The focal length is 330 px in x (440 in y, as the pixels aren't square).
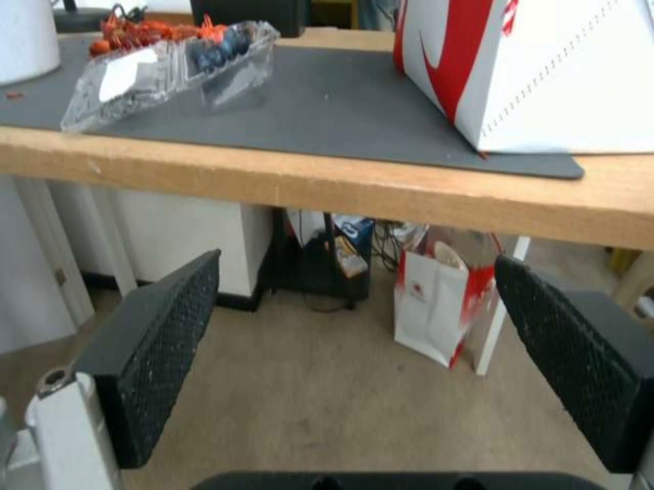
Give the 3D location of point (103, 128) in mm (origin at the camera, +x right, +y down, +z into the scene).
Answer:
(-205, -84, 300)

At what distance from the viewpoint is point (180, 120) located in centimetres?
32.0

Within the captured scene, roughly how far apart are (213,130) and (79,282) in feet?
4.063

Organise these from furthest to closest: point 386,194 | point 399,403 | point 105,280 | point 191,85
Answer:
point 105,280
point 399,403
point 191,85
point 386,194

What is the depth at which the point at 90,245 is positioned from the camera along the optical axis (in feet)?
4.093

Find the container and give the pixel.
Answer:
(225, 57)

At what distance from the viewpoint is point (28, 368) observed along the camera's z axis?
1.116 m

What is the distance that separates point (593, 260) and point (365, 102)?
5.120 ft

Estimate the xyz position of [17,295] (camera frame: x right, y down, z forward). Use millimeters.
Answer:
(-1032, 110, 1094)

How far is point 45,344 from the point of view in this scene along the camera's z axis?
1.185 m

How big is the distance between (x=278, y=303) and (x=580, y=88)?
1.147 meters

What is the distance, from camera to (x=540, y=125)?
0.269 m

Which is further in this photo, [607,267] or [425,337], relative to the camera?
[607,267]

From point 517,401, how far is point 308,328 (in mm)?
715

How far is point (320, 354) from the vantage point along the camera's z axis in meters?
1.152

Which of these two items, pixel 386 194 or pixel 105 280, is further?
pixel 105 280

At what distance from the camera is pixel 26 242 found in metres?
1.036

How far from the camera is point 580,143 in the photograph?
280 mm
